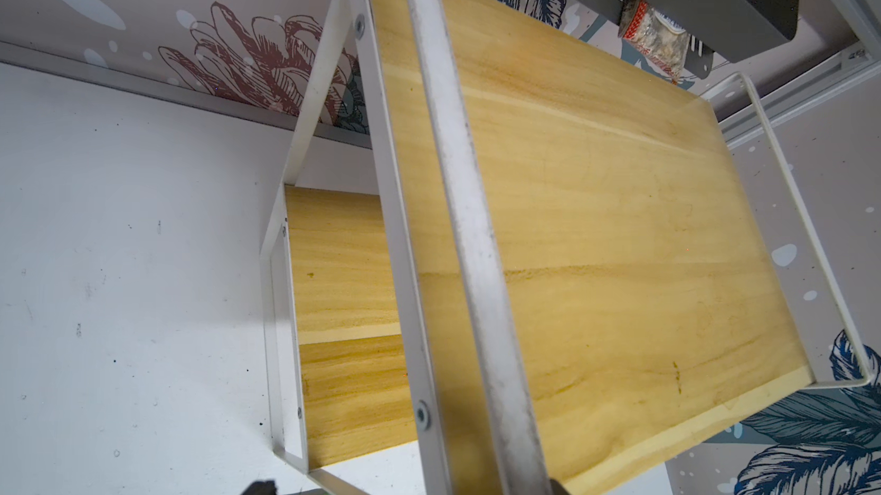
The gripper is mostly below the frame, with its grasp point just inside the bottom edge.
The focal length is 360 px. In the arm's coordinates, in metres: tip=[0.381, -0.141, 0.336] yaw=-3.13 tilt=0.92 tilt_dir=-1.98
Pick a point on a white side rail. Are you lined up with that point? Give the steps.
White side rail: at (474, 268)
Going straight down, the gripper lands at: (256, 447)
Error right in the image ≈ 0.000 m
Error up in the image ≈ 0.048 m
Image right, in the arm's axes = (cos(yaw), sin(yaw)) = (cos(-3.13), sin(-3.13)) = (-1.000, -0.012)
Image up, in the arm's axes = (-sin(yaw), cos(yaw)) = (0.012, -1.000)
Move = error right * image right + error up * image up = 0.000 * (-1.000, -0.012) + 0.048 * (0.012, -1.000) = (0.001, -0.048) m
Target = tip + move = (0.381, -0.141) + (0.001, -0.048) = (0.382, -0.189) m
Distance to move = sqrt(0.001^2 + (-0.048)^2) = 0.048 m
Lined up (within 0.02 m)? 0.048 >= 0.02, so no
